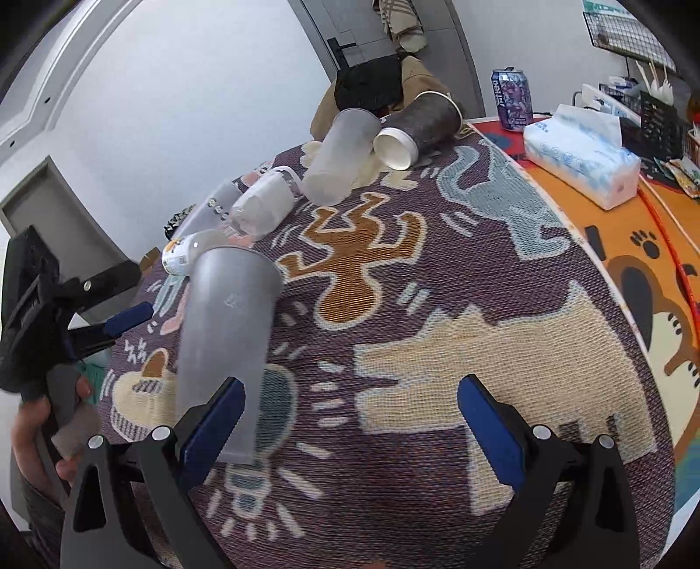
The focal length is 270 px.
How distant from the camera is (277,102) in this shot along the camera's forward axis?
4.310ft

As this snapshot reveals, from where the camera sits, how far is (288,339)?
0.219 metres

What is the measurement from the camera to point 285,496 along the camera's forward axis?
0.136 m

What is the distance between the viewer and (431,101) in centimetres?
30.3

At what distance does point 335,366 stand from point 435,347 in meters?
0.070

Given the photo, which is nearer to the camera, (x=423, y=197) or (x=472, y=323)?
(x=472, y=323)

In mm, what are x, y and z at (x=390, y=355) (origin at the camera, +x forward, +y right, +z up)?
(175, 27, -37)

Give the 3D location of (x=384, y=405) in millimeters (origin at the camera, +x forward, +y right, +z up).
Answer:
(155, 21, -65)

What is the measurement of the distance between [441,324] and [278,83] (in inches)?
69.81

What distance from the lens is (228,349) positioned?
164 mm

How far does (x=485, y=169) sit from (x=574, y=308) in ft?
0.704

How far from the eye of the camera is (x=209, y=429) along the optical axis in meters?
0.076

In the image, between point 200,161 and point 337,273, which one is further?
point 200,161

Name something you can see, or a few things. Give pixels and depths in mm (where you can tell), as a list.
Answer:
- tissue pack [582,162]
- cup [228,342]
- can [512,99]: 275 mm

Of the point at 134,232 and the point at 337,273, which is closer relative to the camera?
the point at 337,273

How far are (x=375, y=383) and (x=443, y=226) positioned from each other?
0.514 ft

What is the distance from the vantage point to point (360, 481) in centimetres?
13.0

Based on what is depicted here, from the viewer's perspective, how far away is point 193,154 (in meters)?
1.522
